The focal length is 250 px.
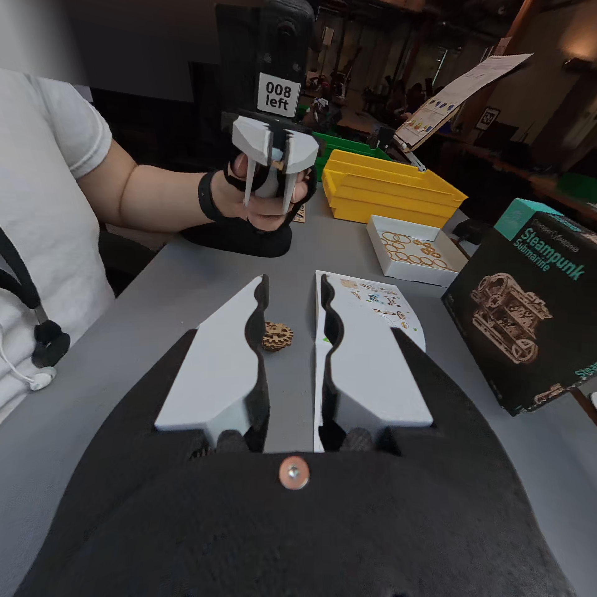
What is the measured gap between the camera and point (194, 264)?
0.37 m

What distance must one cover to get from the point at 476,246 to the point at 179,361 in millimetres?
752

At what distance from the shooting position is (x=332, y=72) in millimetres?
4034

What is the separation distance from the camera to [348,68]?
4.45 metres

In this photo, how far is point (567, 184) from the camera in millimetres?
1724

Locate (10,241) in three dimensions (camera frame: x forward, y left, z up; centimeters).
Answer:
(18.3, 21.0, 4.2)

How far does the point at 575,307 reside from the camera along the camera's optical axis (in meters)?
0.23

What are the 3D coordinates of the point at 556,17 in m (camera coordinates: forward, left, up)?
(4.114, -4.241, 4.614)

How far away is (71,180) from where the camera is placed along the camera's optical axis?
0.835 ft

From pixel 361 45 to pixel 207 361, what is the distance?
685.7cm

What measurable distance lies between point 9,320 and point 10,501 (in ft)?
0.40

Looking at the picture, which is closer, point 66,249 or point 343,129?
point 66,249

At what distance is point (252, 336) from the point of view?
0.325ft

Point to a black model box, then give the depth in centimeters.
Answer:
[523, 310], 27.9 centimeters

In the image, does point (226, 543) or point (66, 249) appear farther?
point (66, 249)

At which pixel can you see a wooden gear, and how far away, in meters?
(277, 336), 0.270 meters

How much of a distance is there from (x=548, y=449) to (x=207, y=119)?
1.36 m

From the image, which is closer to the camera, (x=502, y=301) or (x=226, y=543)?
(x=226, y=543)

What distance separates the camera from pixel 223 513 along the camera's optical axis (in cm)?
4.5

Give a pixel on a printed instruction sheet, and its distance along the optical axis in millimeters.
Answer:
(381,303), 361 millimeters

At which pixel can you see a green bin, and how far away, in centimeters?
[342,142], 88.1 centimeters
